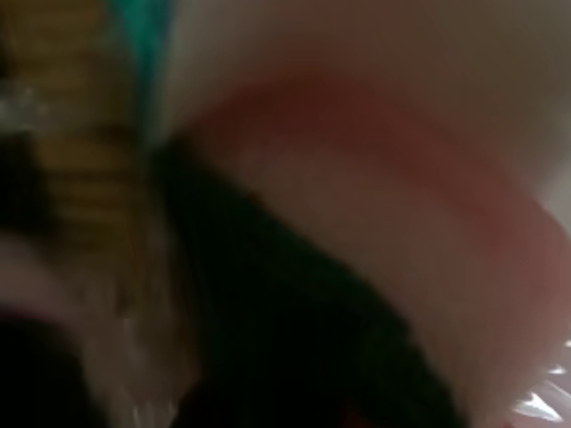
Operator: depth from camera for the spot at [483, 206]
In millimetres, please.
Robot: about 90 millimetres
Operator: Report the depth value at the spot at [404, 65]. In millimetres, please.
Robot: about 89 millimetres
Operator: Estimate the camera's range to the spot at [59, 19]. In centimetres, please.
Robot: about 9.4 centimetres
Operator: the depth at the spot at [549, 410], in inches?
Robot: about 4.4 inches
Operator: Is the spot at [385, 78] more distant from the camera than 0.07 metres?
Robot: yes
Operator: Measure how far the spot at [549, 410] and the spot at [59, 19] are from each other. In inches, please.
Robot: about 4.2 inches
